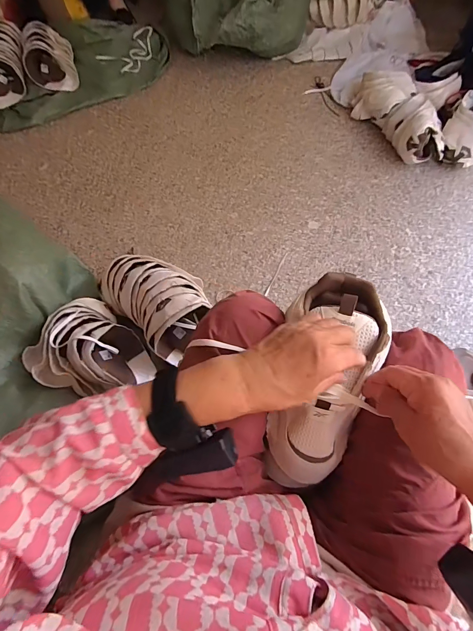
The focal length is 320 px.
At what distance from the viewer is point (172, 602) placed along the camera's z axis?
20.7 cm

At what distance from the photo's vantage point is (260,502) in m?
0.306

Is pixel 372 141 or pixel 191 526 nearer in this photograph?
pixel 191 526

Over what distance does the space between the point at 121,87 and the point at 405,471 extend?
62.39 inches

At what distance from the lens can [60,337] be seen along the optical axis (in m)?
0.698

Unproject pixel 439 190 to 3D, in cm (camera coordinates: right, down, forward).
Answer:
(64.9, -39.8, 101.3)

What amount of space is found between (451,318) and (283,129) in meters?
0.851

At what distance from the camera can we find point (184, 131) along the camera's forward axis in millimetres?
1174

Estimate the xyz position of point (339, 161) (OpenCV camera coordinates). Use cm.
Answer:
(35.1, -52.2, 107.8)

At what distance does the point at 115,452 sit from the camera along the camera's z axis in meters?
0.251

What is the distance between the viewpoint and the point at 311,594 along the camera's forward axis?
0.231m

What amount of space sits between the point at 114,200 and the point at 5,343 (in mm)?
568

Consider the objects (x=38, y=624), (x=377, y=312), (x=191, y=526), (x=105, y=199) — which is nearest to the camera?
(x=38, y=624)

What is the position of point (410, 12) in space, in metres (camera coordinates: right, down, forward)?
(0.701, -1.222, 1.282)

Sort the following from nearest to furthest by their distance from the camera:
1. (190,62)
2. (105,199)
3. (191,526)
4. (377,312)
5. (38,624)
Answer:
(38,624) → (191,526) → (377,312) → (105,199) → (190,62)

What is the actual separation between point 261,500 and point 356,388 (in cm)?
15.2

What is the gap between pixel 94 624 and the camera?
0.675ft

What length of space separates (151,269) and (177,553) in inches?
24.15

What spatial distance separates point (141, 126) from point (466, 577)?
56.32 inches

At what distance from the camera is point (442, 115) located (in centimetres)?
109.5

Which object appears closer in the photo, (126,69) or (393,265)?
(393,265)

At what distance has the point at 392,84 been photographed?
1017 millimetres
